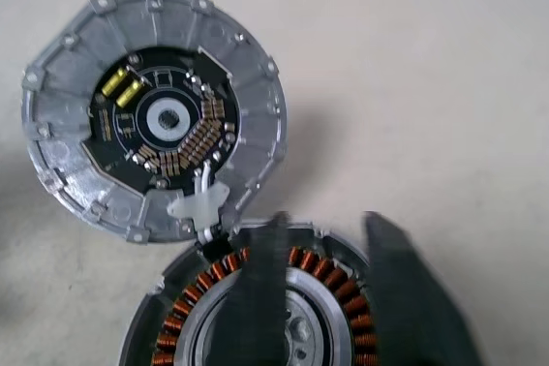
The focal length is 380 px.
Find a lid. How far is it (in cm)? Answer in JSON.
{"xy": [154, 110], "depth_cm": 12.1}
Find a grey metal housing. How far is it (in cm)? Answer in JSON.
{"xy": [119, 23], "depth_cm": 11.2}
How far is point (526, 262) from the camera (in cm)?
12.8
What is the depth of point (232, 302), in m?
0.070
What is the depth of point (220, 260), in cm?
11.1
